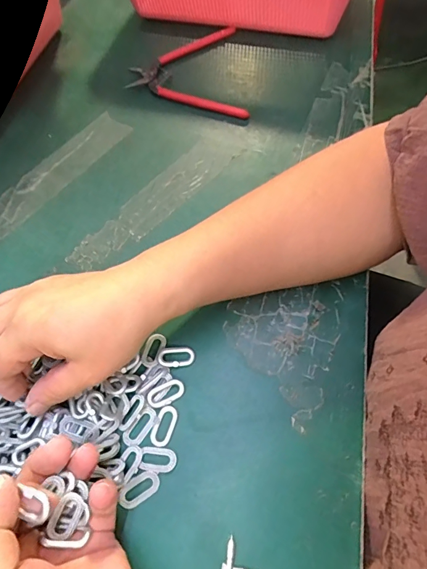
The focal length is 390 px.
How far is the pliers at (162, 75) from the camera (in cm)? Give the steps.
Edge pixels: (129, 68), (249, 117)
Real span across the line of sight ≈ 13.9 cm
Span in the image = √((249 - 129)² + (117 - 68)²) = 130 px
Distance from the camera = focal length × real span / span in the image = 390 × 13.9 / 130 = 41.7 cm
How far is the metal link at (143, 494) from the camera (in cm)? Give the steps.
Edge pixels: (119, 504), (158, 475)
Real span across the line of sight ≈ 3.0 cm
Span in the image = √((158 - 119)² + (504 - 475)²) = 49 px
Distance from the camera = focal length × real span / span in the image = 390 × 3.0 / 49 = 23.9 cm
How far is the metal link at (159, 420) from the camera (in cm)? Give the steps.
Edge pixels: (172, 406), (156, 446)
Real span across the line of sight ≈ 2.9 cm
Span in the image = √((172 - 156)² + (446 - 406)²) = 43 px
Distance from the camera = focal length × real span / span in the image = 390 × 2.9 / 43 = 26.3 cm
